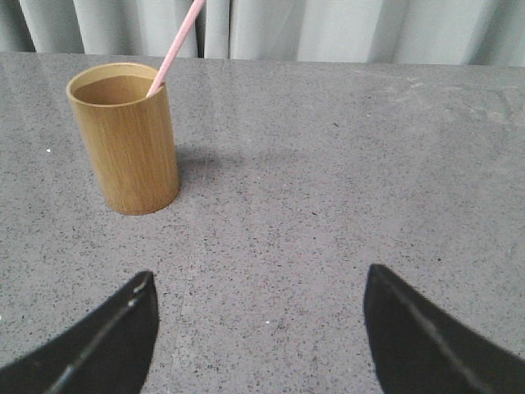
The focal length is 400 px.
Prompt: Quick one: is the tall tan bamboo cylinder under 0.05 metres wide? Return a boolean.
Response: false

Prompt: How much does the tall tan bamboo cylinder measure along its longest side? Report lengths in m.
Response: 0.147

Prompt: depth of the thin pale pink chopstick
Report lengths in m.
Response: 0.330

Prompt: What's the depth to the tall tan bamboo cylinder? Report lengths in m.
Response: 0.337

